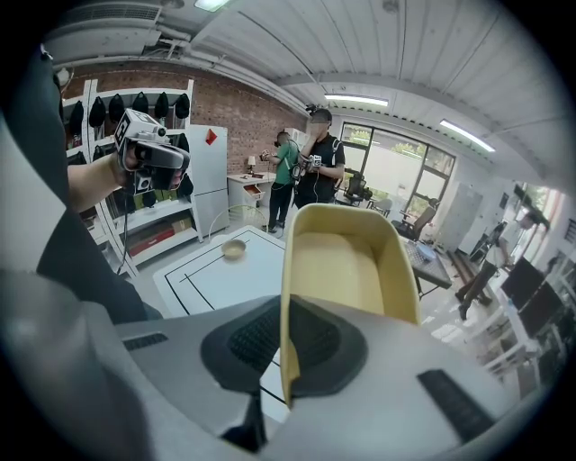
How far is the surface at <261, 223> from where the picture was taken? Give it in feet. Return JSON.
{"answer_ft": 8.1}
Give me the range from the camera to the surface at <253, 107>. Give it in feet. Return JSON.
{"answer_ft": 7.0}
Please estimate how far the surface at <229, 212> lies from the surface at <261, 223>. Give it in feet. Return JSON.
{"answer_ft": 2.3}
Need to know the nearer one: the surface at <355, 156> or the surface at <310, 175>. Return JSON.
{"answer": "surface at <310, 175>"}
